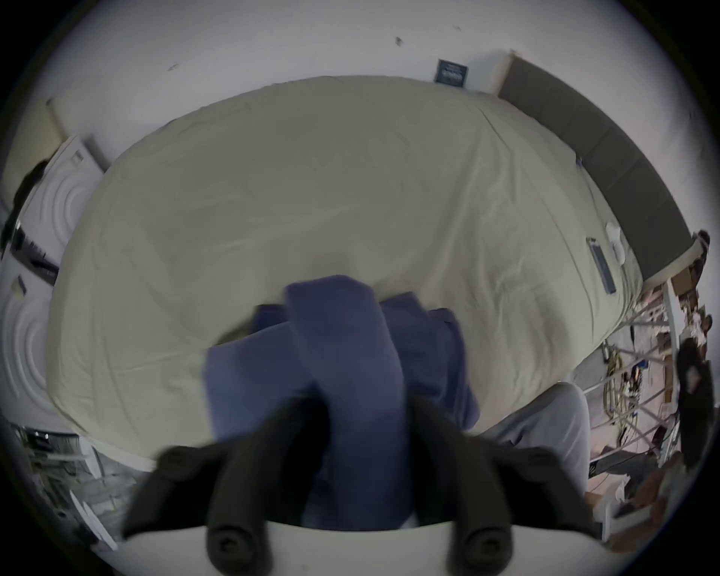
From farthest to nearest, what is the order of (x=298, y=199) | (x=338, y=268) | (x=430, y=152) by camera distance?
(x=430, y=152)
(x=298, y=199)
(x=338, y=268)

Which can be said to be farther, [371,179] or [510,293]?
[371,179]

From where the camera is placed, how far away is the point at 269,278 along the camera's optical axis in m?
0.215

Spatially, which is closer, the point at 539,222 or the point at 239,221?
the point at 239,221

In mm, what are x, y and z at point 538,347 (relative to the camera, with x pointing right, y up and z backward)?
(233, -76, -209)

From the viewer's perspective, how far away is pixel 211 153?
0.311m

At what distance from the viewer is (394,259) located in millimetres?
232

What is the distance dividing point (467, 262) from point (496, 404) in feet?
0.563

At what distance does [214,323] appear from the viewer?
0.192 metres

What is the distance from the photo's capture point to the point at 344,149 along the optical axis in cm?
31.0

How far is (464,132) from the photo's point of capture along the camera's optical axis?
37.9cm

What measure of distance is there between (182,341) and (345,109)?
1.802ft

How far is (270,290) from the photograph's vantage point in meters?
0.210

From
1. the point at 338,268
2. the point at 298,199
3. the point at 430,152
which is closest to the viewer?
the point at 338,268

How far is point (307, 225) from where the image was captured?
0.243 m

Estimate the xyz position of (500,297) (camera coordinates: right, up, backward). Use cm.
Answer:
(17.1, -1.1, -22.6)

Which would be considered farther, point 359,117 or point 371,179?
point 359,117

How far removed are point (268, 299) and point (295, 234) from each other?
0.083 m

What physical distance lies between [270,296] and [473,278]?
23.0 centimetres

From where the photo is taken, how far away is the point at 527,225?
0.280 meters

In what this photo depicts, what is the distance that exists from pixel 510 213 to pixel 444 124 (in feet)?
0.960

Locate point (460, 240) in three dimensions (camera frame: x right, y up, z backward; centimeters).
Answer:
(12.8, 6.1, -25.0)

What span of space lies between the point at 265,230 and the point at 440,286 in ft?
0.704
